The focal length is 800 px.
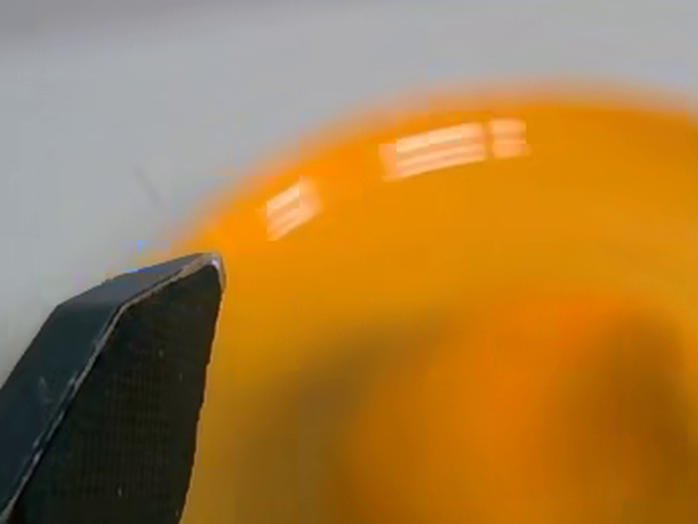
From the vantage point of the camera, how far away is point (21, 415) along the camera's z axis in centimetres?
6.7

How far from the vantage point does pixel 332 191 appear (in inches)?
8.56

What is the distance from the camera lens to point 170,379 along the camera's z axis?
0.290 feet

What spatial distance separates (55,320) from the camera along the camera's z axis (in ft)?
0.26

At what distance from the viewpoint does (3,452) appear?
2.53 inches

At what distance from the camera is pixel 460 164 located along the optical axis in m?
0.23

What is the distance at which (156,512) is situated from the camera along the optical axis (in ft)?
0.27

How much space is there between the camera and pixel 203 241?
202 mm

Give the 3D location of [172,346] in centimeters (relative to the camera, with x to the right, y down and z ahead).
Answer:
(-1.9, 0.9, 8.9)

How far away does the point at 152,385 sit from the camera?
3.27 inches
